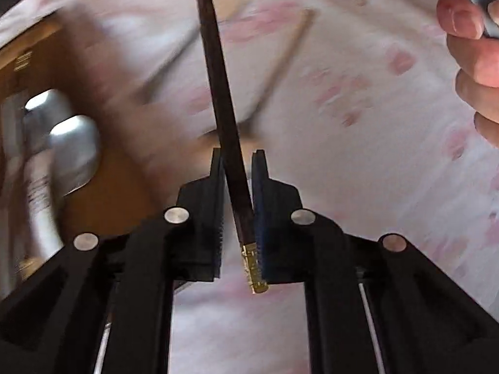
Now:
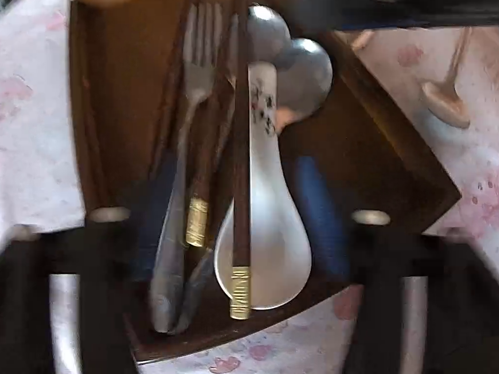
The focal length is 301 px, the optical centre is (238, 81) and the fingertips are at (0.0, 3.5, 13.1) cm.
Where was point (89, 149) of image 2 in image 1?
out of view
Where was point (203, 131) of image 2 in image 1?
[16, 205]
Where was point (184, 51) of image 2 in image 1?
[4, 141]
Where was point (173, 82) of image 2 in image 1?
out of view
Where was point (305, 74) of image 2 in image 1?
[73, 152]
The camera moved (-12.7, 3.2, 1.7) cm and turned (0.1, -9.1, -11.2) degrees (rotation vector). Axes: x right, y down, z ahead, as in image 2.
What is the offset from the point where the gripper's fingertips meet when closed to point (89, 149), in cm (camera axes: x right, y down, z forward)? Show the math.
In image 1: out of view, so can't triangulate
Depth by eye: about 15.7 cm
Right of the camera: about -8.7 cm
Down from the camera: about 4.0 cm
Offset = (right, down, depth) - fingertips = (-8.7, 4.0, 15.7) - (0.0, 3.5, 13.1) = (-8.7, 0.5, 2.6) cm
Would the fingertips close on that exact spot? no
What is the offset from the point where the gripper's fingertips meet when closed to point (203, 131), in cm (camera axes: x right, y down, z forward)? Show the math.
In image 1: (16, 205)
Lens distortion: too large to triangulate
Depth by eye: about 16.3 cm
Right of the camera = (x - centre x) * depth / focal length = (203 - 238) * 16.3 / 301 = -1.9 cm
Down from the camera = (y - centre y) * depth / focal length = (131 - 81) * 16.3 / 301 = 2.7 cm
Offset = (right, down, depth) - fingertips = (-1.9, 2.7, 16.3) - (0.0, 3.5, 13.1) = (-1.9, -0.8, 3.2) cm
Would the fingertips close on that exact spot? no
